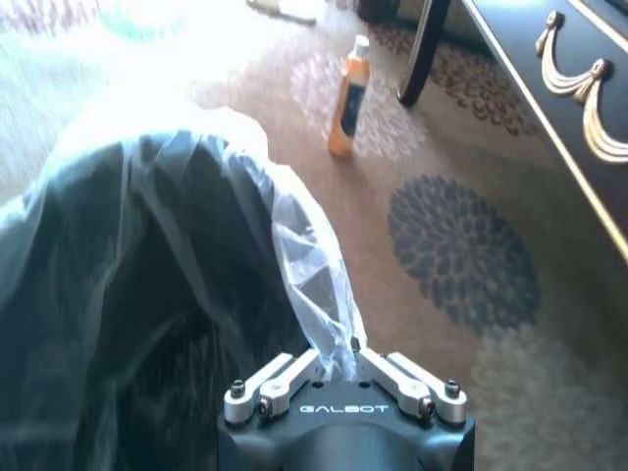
Does the spot at pixel (571, 166) or the orange bottle located at (345, 96) sit farther from the camera?
the orange bottle located at (345, 96)
Find the distance between the spot at pixel (206, 62) and the camera.
0.925 m
camera to the spot at pixel (179, 55) distance pls
0.917 m
Which of the two, the spot at pixel (472, 176) or the spot at pixel (532, 270), is further from the camera?
the spot at pixel (472, 176)
